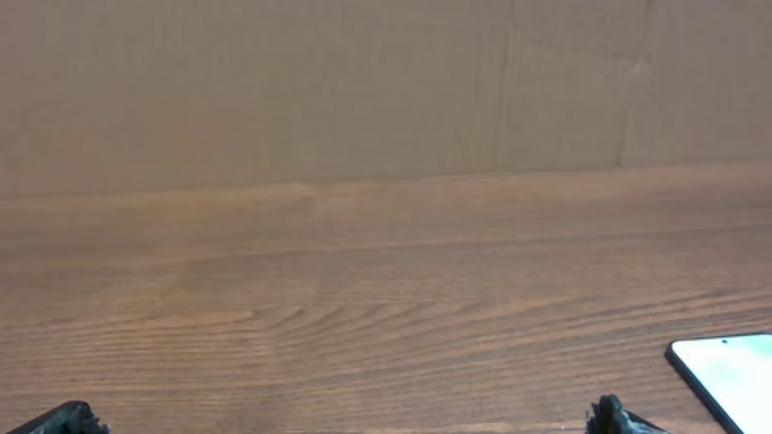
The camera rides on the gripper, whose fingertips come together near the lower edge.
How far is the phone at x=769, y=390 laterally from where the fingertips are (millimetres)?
right: 244 millimeters

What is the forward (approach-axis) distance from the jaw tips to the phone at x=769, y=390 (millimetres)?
159 millimeters

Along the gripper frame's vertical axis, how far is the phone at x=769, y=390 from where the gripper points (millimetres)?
down: 132 millimeters

